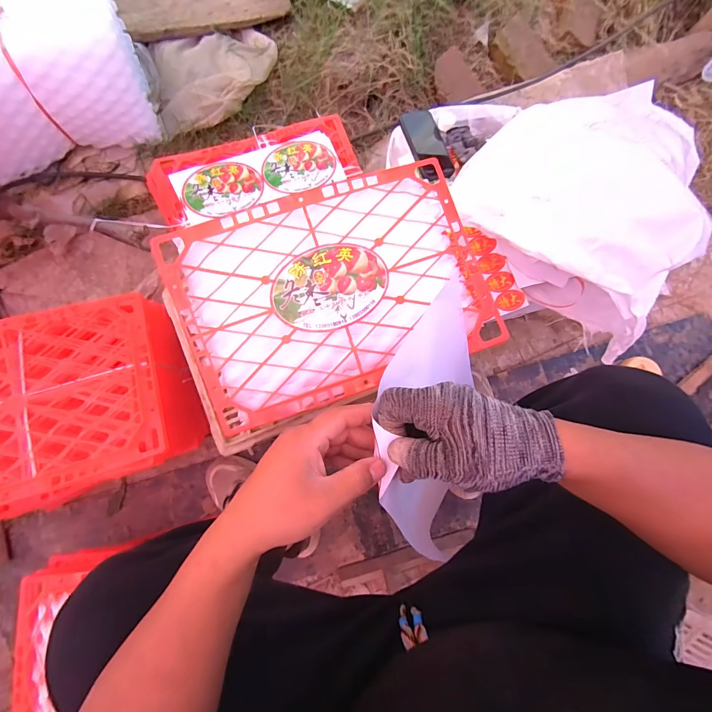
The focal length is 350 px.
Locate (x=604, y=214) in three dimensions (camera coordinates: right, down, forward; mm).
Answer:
(334, -189, 473)

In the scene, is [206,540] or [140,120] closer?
[206,540]

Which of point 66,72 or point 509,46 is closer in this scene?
point 66,72

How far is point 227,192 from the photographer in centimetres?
73.1

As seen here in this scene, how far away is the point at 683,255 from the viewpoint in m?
0.499

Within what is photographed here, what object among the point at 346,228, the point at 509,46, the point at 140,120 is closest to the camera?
the point at 346,228

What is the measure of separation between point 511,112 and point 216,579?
0.958 meters

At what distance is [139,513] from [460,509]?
728mm

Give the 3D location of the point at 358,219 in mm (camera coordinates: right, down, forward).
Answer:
(4, -189, 488)

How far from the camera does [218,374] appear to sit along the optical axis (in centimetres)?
49.3

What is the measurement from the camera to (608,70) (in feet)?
3.298

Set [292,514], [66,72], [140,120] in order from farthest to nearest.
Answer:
[140,120], [66,72], [292,514]

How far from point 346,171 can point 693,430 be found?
0.748 meters

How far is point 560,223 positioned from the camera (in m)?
0.486

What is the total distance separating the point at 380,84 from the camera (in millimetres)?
912

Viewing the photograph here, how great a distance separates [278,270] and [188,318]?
5.54 inches

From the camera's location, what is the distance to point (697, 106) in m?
1.051

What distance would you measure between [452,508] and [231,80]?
3.640 ft

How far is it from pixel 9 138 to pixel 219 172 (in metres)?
0.372

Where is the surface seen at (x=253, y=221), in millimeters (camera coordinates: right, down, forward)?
(-140, -184, 481)

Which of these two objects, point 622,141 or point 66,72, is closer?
point 622,141

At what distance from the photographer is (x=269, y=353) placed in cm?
48.3

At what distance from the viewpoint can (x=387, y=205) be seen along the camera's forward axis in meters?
0.491
